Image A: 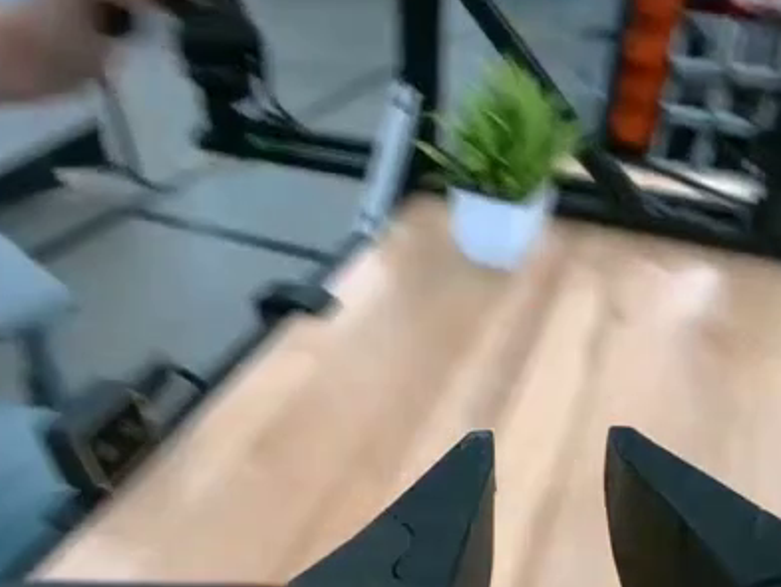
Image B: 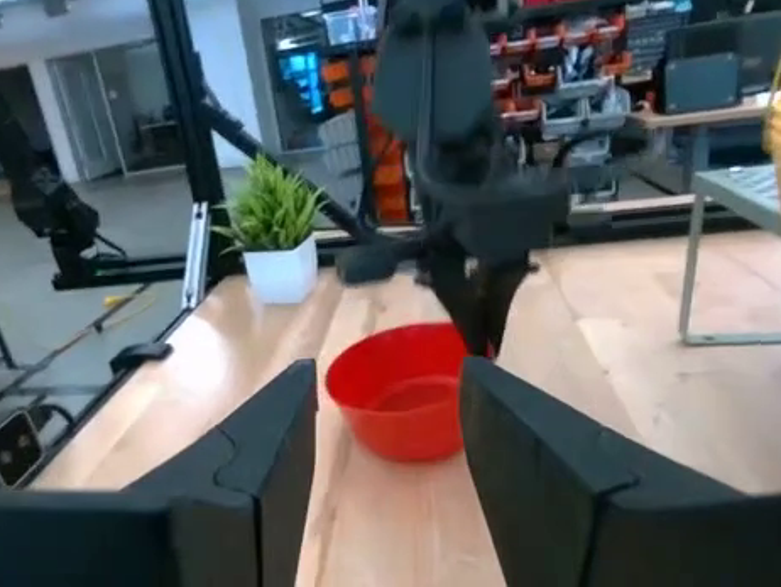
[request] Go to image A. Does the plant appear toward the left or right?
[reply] right
